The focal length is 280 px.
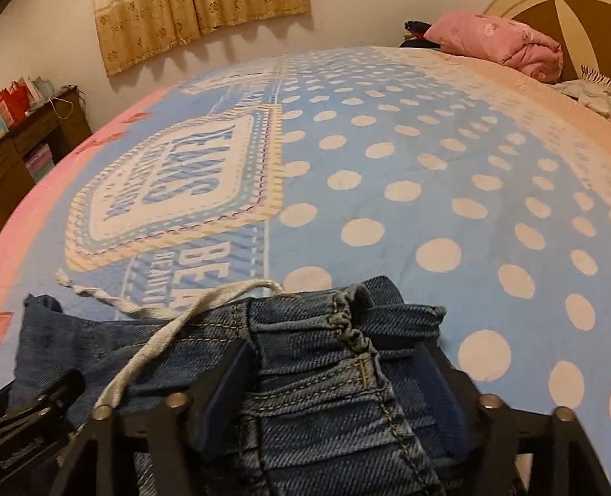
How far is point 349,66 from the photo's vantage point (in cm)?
66.3

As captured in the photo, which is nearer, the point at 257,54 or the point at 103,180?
the point at 103,180

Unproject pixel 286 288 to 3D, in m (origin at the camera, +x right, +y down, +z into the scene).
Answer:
(-0.012, 0.026, 0.177)

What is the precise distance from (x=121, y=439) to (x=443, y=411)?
110mm

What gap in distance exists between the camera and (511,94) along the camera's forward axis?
0.472 meters

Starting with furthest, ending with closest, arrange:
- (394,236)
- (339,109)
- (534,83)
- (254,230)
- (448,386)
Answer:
(534,83), (339,109), (254,230), (394,236), (448,386)

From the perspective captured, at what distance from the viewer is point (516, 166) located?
0.771 feet

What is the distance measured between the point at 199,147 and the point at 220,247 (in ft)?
0.704

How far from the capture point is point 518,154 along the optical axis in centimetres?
25.5

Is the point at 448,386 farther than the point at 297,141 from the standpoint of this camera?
No

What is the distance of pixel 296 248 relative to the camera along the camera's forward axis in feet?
0.663

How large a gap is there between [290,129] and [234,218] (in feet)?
0.553

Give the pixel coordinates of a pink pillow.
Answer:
(502, 43)

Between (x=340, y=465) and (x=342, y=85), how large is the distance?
557 millimetres

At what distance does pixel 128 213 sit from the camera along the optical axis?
10.99 inches

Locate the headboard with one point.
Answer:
(603,6)

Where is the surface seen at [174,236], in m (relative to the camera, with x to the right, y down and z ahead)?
(-0.119, -0.012, 0.236)

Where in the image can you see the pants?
(328, 394)

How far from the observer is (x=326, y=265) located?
0.185 meters

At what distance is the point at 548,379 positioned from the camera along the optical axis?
0.093 meters

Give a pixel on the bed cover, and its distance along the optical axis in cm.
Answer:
[420, 208], 20.3 cm

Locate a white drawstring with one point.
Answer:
[155,345]
